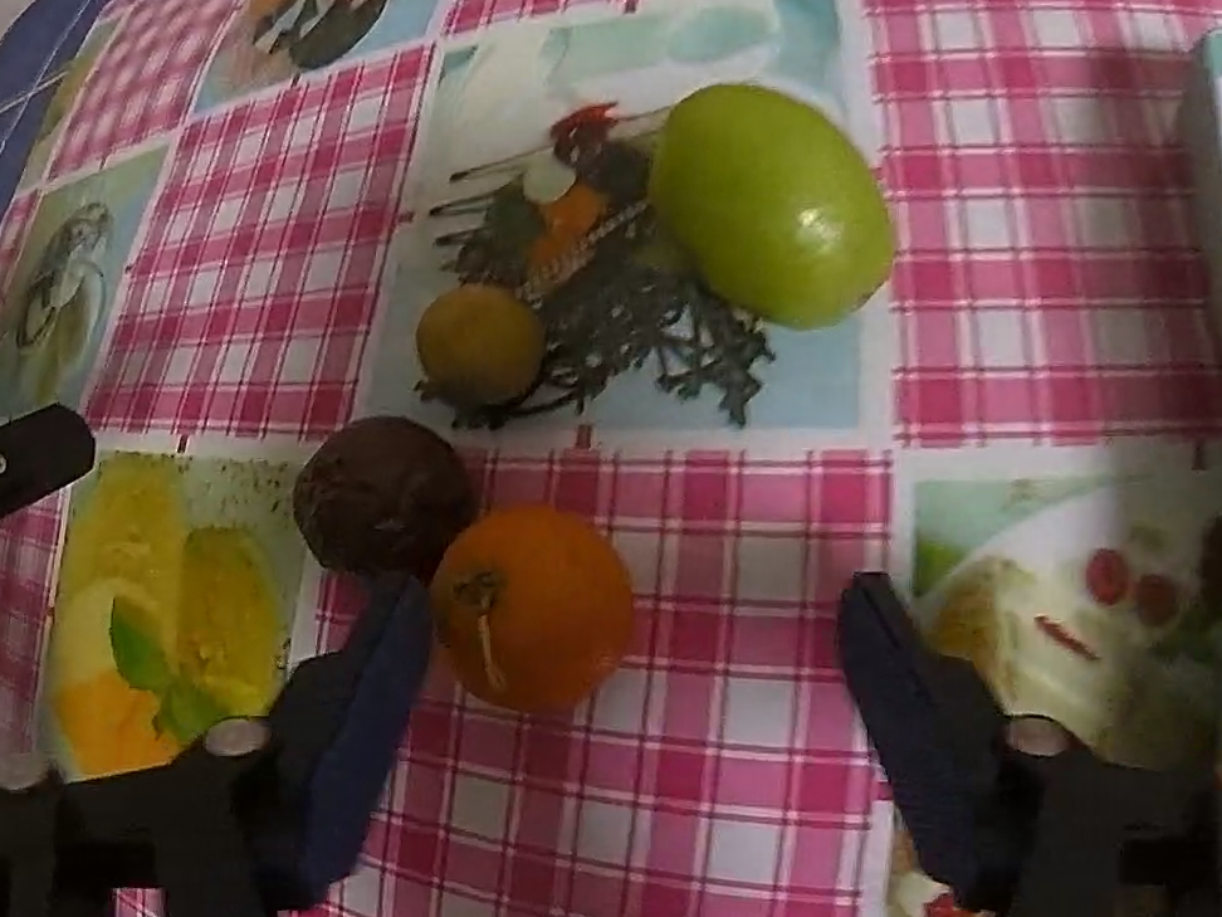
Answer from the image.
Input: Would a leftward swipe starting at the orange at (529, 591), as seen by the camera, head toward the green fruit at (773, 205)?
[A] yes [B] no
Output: B
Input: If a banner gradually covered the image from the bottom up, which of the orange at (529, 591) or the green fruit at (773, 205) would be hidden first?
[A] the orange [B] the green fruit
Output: A
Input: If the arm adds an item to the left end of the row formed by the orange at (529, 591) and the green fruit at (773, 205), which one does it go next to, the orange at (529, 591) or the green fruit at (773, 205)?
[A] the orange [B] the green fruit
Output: A
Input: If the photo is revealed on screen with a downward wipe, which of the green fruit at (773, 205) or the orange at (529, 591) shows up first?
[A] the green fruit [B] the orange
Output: A
